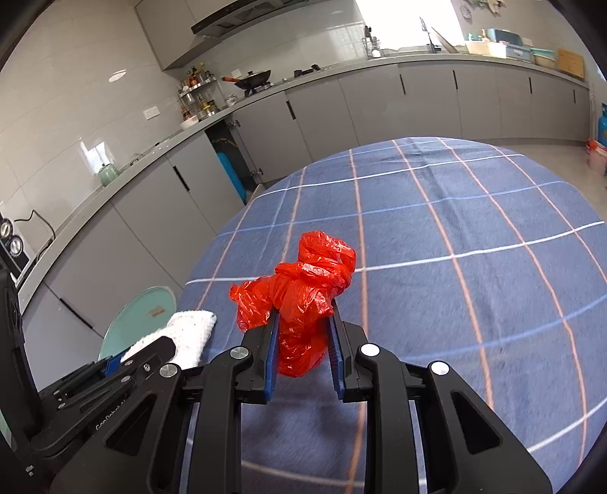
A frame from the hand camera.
Which is nearer in depth, the white towel at <185, 330> or the bin at <140, 315>?
the white towel

Tell me the distance between the camera and the spot at pixel <271, 161>. [inches]
69.9 inches

What distance separates the bin at <140, 315> from the crumpled red plastic bag at <303, 292>? [inches]
16.9 inches

Say which is nearer to the lens: the spot at pixel <230, 416> or the crumpled red plastic bag at <303, 292>.
the spot at pixel <230, 416>

What's the distance to the spot at pixel <292, 80> from the camera position? [inches]
51.8 inches

Please estimate how far the spot at pixel <292, 80> lies from the white towel at <185, 330>. [inches]
66.2 inches

Compare the depth of the spot at pixel <309, 127> and the spot at pixel <229, 274>. Which is farther?
the spot at pixel <309, 127>

